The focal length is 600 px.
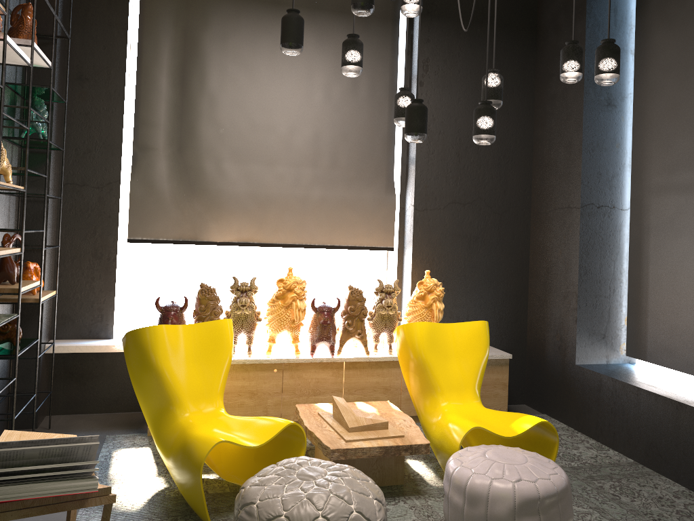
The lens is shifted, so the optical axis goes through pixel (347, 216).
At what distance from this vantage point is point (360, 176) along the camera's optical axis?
16.8ft

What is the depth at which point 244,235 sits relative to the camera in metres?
4.86

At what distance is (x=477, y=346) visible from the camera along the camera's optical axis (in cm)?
396

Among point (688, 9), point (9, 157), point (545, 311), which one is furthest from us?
point (545, 311)

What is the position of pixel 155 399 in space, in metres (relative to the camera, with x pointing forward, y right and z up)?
(3.31, -1.06, -1.00)

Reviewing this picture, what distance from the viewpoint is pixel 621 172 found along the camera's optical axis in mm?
4743

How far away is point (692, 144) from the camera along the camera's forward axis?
4167 millimetres

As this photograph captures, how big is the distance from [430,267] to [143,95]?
269cm

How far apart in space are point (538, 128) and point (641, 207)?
43.9 inches

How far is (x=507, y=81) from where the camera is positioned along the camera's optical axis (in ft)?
17.2

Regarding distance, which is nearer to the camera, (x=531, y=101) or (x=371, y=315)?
(x=371, y=315)

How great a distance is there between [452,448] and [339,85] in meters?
3.06

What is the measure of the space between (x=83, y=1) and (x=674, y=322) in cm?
495

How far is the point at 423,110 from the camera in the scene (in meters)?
3.23

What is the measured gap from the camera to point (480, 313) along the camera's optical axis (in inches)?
203

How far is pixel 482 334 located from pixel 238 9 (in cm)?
315

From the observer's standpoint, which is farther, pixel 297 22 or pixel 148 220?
pixel 148 220

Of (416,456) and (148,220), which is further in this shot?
(148,220)

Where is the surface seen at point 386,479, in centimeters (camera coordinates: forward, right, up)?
(344, 23, -151)

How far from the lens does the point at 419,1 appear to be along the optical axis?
11.0 feet

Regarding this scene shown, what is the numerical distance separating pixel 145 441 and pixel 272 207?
1.96m

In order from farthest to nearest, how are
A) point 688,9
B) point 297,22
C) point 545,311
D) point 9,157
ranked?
point 545,311 → point 688,9 → point 9,157 → point 297,22

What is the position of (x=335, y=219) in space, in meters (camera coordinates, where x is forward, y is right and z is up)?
(5.05, -0.10, -0.02)
